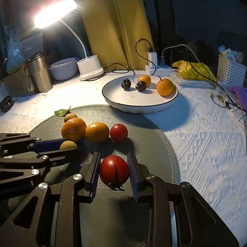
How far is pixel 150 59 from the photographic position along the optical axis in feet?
1.201

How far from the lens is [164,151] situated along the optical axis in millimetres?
160

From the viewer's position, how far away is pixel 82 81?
412mm

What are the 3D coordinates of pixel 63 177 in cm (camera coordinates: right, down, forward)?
(-8.5, 7.8, 14.0)

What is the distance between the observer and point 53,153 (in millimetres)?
110

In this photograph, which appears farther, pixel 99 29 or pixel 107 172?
pixel 99 29

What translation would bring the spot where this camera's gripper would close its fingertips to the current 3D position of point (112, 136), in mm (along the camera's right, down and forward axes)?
(-6, -18, 41)

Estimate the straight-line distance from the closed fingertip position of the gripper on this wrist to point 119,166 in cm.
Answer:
3.2

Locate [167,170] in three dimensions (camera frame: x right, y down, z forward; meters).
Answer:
(0.059, 0.061, 0.138)

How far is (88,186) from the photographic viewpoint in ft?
0.227

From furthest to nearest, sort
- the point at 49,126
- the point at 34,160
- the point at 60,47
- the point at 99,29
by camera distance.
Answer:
the point at 60,47 → the point at 99,29 → the point at 49,126 → the point at 34,160

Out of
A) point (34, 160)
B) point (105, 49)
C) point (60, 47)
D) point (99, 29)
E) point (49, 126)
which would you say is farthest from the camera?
point (60, 47)

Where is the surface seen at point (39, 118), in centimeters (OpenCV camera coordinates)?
(-22.6, -1.3, 25.6)

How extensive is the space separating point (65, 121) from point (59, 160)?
0.116 m

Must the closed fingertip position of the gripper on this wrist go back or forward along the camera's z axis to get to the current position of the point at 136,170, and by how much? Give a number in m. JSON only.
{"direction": "back", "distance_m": 0.042}

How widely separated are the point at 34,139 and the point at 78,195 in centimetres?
11.3

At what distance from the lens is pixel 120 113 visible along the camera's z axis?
0.238 m

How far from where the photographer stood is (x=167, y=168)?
0.461ft

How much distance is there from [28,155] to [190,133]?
307 millimetres

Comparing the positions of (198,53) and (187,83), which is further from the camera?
(198,53)

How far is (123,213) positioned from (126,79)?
288 millimetres

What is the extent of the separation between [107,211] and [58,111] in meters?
0.254

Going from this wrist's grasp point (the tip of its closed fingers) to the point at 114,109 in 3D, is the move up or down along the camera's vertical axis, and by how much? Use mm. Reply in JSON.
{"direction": "up", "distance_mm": 67}

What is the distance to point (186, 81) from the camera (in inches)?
11.82

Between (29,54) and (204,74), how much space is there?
0.748 metres

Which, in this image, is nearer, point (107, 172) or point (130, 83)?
point (107, 172)

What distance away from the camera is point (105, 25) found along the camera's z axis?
313mm
